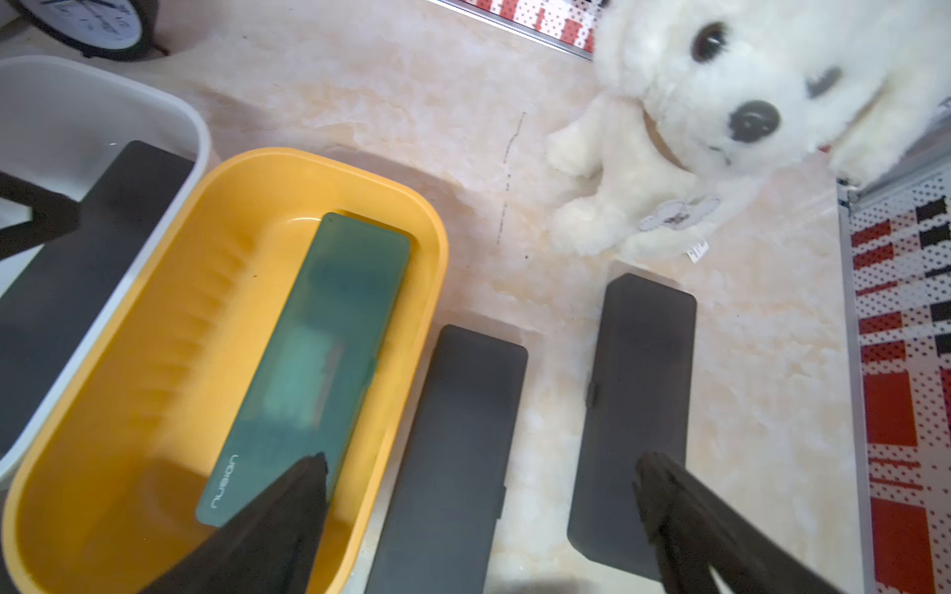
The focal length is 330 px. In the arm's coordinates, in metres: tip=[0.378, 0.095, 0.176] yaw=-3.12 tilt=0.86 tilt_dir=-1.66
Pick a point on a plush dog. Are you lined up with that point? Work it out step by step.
Plush dog: at (720, 102)
Spot straight below the gripper: (452, 455)
Gap right in the picture ≈ 0.106 m
Gap up in the picture ≈ 0.143 m
Picture right, in the arm's axes = (cos(yaw), sin(yaw)) = (cos(-3.12), sin(-3.12)) = (-1.000, -0.022)
Picture up, in the arm's axes = (-sin(yaw), cos(yaw)) = (0.022, -1.000)
Move = gap right × picture right + gap up × picture up = 0.106 × (-1.000, -0.022) + 0.143 × (0.022, -1.000) = (-0.103, -0.145) m
Target = tip + move = (0.378, 0.095) + (-0.103, -0.145) = (0.275, -0.050) m
Length of the move = √((-0.103)² + (-0.145)²) = 0.178 m
Lined up (within 0.02 m)? 0.178 ≥ 0.02, so no
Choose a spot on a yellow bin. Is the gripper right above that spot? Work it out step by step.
Yellow bin: at (253, 287)
Spot straight below the gripper: (452, 455)
Gap right in the picture ≈ -0.158 m
Gap up in the picture ≈ 0.108 m
Picture right, in the arm's axes = (cos(yaw), sin(yaw)) = (cos(-3.12), sin(-3.12)) = (-1.000, -0.022)
Picture up, in the arm's axes = (-sin(yaw), cos(yaw)) = (0.022, -1.000)
Move = gap right × picture right + gap up × picture up = -0.158 × (-1.000, -0.022) + 0.108 × (0.022, -1.000) = (0.160, -0.105) m
Target = tip + move = (0.378, 0.095) + (0.160, -0.105) = (0.538, -0.010) m
Length of the move = √(0.160² + (-0.105)²) = 0.191 m
Lined up (within 0.02 m)? 0.191 ≥ 0.02, so no
